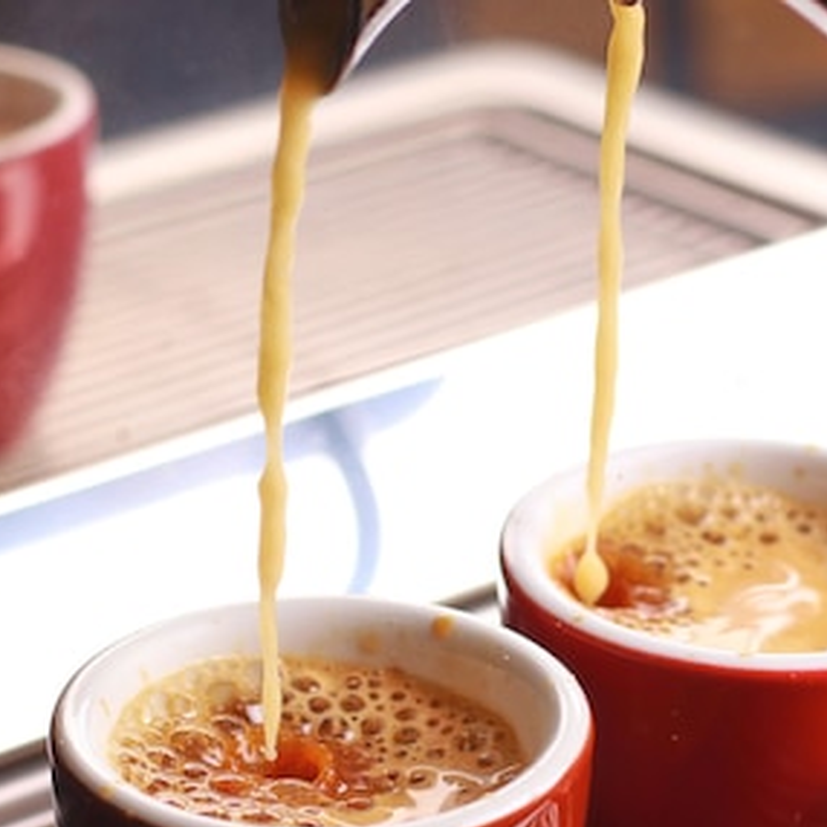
Let me know the depth of the coffee inside cup at [316, 747]. [millimetres] Tell me briefly. -> 485 mm or so.
